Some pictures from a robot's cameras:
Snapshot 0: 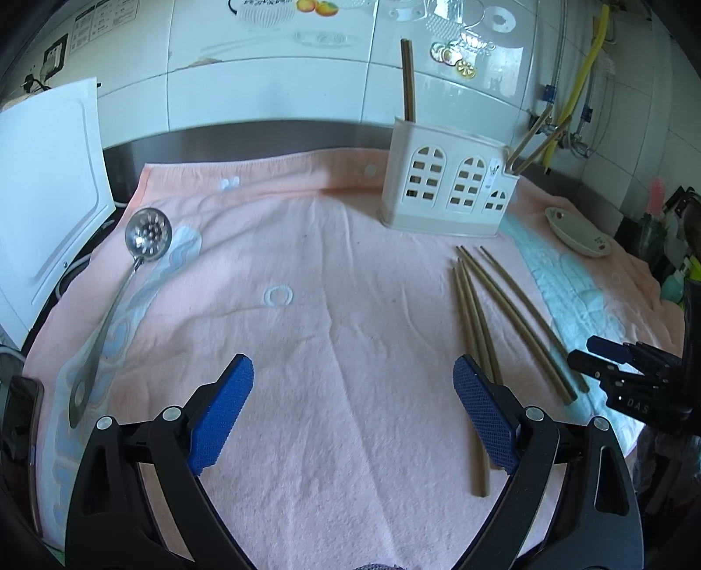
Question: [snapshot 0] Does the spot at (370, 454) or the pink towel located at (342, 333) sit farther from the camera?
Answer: The pink towel located at (342, 333) is deeper.

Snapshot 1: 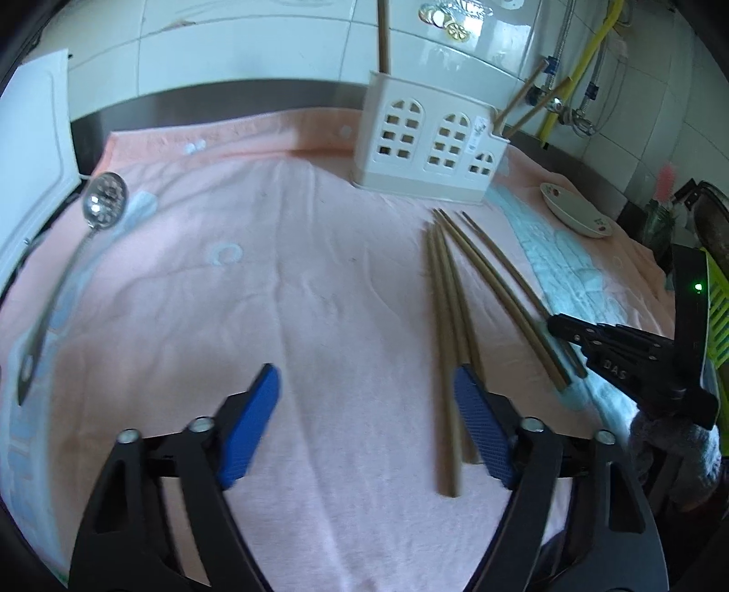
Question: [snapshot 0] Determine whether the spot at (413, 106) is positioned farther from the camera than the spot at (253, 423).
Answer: yep

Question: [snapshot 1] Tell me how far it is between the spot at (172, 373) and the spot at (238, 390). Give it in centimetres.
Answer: 4.3 centimetres or so.

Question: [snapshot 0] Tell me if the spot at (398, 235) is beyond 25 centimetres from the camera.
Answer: yep

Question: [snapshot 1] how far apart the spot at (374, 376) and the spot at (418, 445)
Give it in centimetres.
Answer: Somewhere around 4.8 centimetres.

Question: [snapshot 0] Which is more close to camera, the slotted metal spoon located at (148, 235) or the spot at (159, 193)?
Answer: Closer: the slotted metal spoon located at (148, 235)

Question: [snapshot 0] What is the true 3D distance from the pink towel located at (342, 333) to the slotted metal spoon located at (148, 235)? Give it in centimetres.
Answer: 24.6 centimetres

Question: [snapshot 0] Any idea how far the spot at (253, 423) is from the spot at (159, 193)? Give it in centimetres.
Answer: roughly 39.4 centimetres

